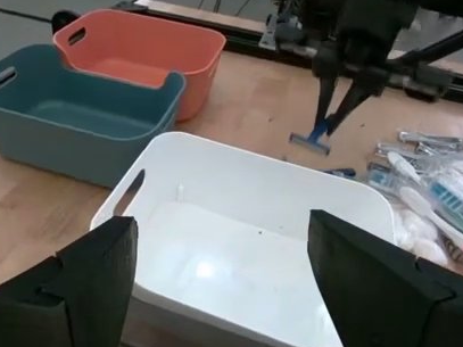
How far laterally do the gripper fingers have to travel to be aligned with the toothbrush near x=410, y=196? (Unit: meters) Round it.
Right 0.20m
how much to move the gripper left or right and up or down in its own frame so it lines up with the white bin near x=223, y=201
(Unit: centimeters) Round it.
Right 2cm and down 10cm
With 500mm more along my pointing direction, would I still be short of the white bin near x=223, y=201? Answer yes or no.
No
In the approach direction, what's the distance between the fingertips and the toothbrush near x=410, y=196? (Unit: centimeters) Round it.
22cm
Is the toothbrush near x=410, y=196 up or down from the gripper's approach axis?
Down
